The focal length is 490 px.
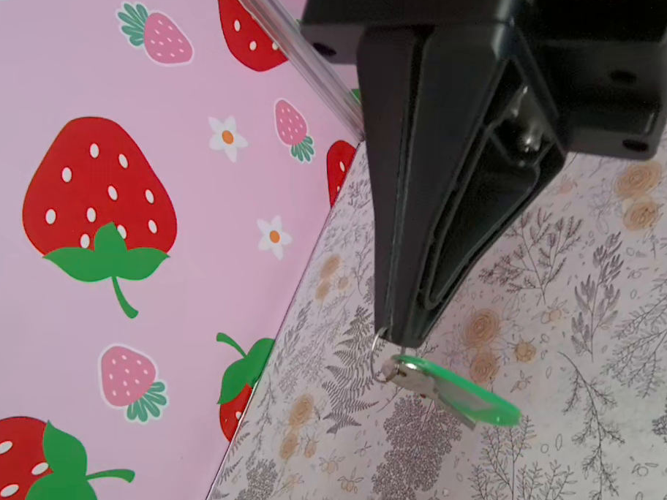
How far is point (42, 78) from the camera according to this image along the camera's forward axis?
24.30 inches

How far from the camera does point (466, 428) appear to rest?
396 millimetres

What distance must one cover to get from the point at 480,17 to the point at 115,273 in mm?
590

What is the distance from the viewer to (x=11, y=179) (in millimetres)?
576

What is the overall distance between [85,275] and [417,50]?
56.5 centimetres

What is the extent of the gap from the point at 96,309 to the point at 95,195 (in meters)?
0.129

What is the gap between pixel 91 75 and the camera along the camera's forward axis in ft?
2.140

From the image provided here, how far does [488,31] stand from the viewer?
0.390 feet

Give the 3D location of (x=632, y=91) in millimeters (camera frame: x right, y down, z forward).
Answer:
(82, -40, 134)

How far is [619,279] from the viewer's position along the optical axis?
0.378m

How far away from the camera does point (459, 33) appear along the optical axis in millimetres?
123

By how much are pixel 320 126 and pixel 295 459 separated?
21.44 inches

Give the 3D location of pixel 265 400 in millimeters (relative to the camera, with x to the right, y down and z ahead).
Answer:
(-88, 188, 634)

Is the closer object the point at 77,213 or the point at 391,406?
the point at 391,406

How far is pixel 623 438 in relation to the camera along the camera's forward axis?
0.997 ft

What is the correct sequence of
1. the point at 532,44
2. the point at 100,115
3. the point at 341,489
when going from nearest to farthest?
the point at 532,44, the point at 341,489, the point at 100,115

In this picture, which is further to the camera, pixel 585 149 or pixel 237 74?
pixel 237 74
